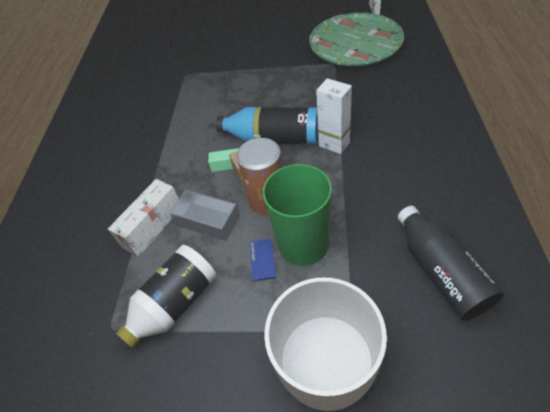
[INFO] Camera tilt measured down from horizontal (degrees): 52°
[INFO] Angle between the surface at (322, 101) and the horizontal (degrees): 90°
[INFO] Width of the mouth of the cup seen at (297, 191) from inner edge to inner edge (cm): 9 cm
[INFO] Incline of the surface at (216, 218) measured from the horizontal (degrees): 0°
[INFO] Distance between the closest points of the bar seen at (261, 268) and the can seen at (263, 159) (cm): 5 cm
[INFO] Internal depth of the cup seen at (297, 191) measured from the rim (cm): 13 cm
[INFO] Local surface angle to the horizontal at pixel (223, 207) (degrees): 89°
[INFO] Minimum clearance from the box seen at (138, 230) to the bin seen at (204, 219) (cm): 1 cm
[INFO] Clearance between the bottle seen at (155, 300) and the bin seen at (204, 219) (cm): 5 cm
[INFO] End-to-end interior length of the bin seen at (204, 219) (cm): 9 cm
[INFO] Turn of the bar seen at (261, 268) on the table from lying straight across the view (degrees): 84°
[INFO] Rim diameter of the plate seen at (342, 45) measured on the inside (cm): 21 cm
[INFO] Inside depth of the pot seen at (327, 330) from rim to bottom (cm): 10 cm
